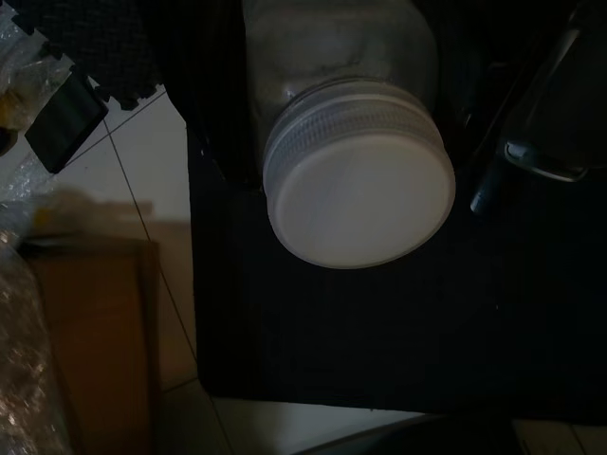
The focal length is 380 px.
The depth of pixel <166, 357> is 81.3 centimetres.
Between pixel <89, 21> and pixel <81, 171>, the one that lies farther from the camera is pixel <81, 171>.
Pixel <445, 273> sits 62.1 centimetres from the camera.
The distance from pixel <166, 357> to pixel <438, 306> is 57.4 centimetres.
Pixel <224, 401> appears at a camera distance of 77.0 centimetres.
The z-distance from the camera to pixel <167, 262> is 81.7 centimetres.
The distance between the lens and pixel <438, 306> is 62.4 centimetres.
